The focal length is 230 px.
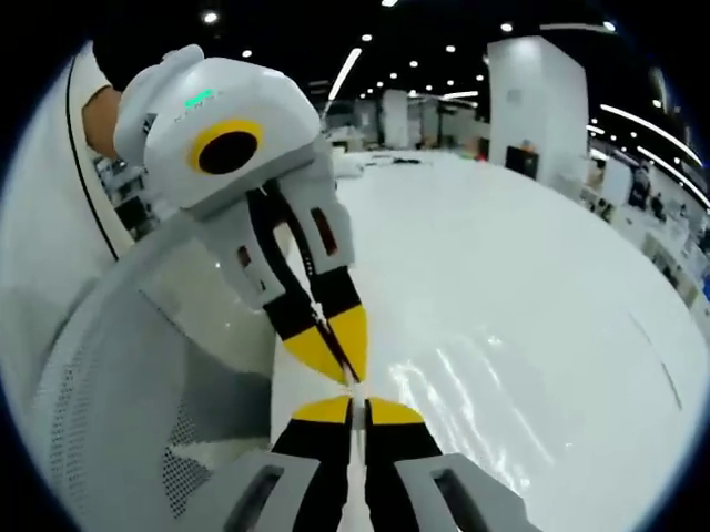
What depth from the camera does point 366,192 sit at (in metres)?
0.681

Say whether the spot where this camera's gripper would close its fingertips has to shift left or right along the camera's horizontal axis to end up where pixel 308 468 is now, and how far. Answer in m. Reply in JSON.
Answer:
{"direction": "left", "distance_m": 0.024}

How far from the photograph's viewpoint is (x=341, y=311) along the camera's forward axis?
0.406 feet

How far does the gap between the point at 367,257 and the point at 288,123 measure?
311 mm

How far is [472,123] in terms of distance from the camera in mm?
3368

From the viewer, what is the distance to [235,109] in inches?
2.04

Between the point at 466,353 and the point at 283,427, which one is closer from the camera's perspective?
the point at 283,427

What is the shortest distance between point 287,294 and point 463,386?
0.598ft

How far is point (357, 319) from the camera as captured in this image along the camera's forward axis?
0.125 metres

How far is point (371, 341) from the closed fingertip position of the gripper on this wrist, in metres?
0.115

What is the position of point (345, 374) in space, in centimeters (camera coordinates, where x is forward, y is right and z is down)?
(12.7, -0.6, 5.2)

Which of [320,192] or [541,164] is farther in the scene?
[541,164]

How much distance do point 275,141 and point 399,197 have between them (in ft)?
2.031

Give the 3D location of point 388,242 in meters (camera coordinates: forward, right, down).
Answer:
(0.418, 0.058, -0.073)

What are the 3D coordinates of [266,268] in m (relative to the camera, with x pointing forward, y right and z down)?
(0.114, -0.046, -0.007)

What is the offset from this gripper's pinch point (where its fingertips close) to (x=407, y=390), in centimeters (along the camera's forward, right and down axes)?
(6.7, 3.5, 4.3)

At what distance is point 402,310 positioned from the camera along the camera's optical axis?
0.279 meters

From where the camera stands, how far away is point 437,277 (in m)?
0.331

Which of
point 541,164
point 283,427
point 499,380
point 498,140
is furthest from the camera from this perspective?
point 498,140

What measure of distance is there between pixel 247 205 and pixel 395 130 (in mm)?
5034

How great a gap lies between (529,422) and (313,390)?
0.697ft

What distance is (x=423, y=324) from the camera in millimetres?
260

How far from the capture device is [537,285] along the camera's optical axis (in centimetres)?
31.0

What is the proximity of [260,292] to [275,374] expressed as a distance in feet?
0.421

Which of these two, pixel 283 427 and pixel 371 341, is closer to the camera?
pixel 283 427

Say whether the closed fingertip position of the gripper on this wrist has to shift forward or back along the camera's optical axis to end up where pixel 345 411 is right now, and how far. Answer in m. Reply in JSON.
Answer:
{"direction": "back", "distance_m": 0.039}

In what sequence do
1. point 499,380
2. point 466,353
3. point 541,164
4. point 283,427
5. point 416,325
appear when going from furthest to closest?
point 541,164, point 416,325, point 466,353, point 499,380, point 283,427
